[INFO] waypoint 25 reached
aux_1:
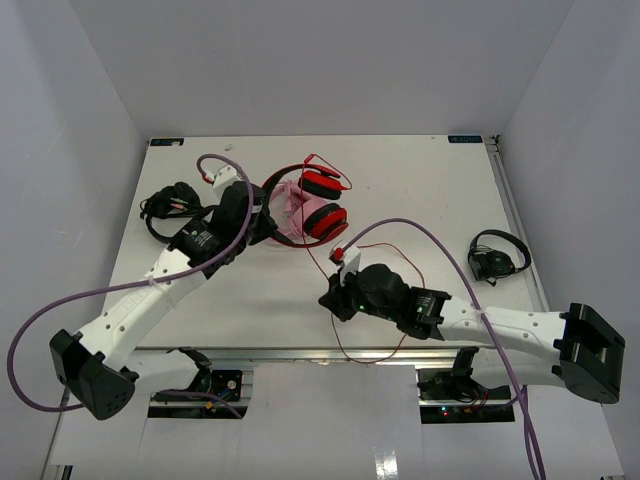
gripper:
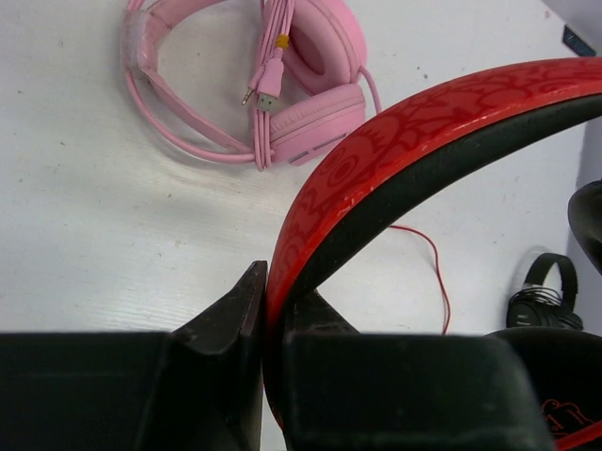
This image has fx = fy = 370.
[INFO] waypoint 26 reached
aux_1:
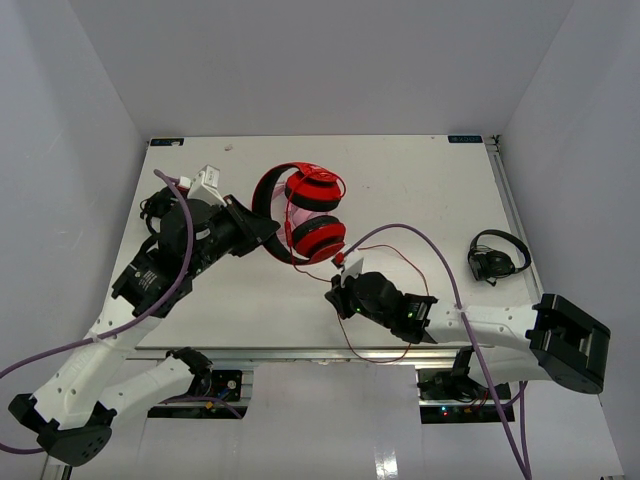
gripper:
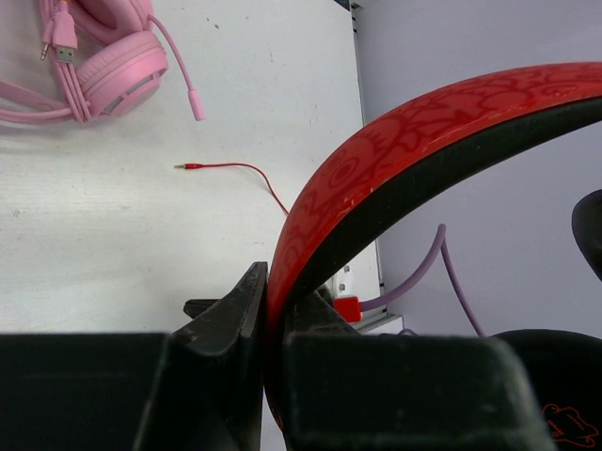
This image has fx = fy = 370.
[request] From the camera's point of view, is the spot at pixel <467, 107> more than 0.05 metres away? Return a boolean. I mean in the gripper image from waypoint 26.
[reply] True
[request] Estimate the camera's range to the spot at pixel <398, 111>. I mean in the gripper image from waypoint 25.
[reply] Approximately 0.09 metres.
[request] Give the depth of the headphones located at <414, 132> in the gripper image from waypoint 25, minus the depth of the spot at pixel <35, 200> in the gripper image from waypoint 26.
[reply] -0.28 metres.
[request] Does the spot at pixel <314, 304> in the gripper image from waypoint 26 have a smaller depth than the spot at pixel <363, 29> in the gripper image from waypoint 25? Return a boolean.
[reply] True
